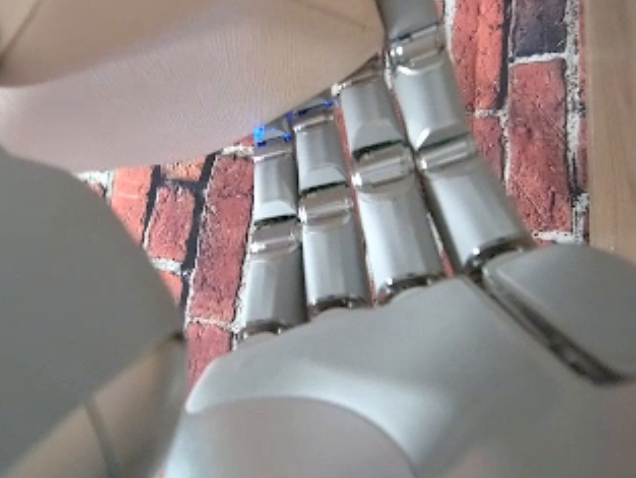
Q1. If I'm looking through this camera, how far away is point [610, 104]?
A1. approximately 451 mm

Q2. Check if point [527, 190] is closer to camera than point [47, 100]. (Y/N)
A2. N

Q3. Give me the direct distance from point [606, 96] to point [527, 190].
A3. approximately 107 mm

